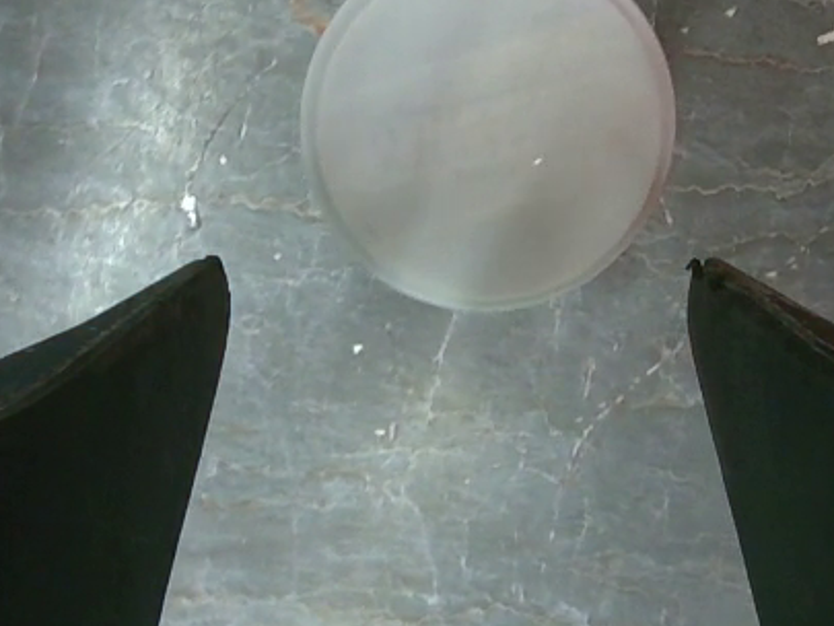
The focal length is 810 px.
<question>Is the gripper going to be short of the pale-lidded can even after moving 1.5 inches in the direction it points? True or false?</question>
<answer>False.</answer>
